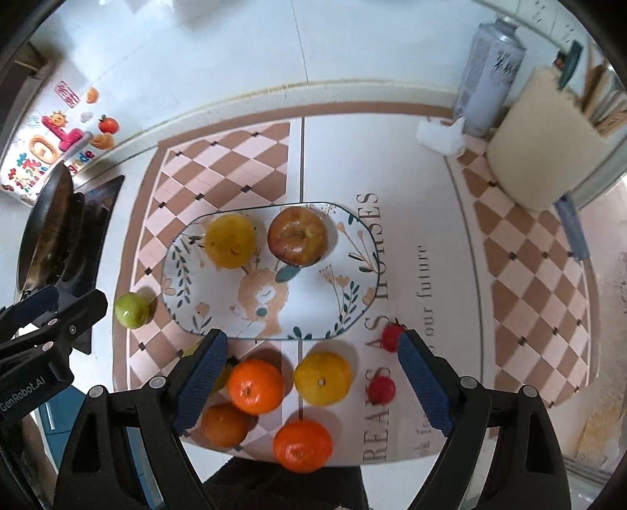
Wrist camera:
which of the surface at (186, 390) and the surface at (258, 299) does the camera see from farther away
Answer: surface at (258, 299)
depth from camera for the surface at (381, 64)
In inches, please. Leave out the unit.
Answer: 11.3
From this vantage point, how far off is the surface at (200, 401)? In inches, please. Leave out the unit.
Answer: 3.1
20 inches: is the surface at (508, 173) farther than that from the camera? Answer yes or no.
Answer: no
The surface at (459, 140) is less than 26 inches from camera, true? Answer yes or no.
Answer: yes
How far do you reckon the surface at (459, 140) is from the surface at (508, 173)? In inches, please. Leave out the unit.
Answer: 3.7
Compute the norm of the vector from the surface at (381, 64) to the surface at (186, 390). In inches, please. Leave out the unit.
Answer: 18.5
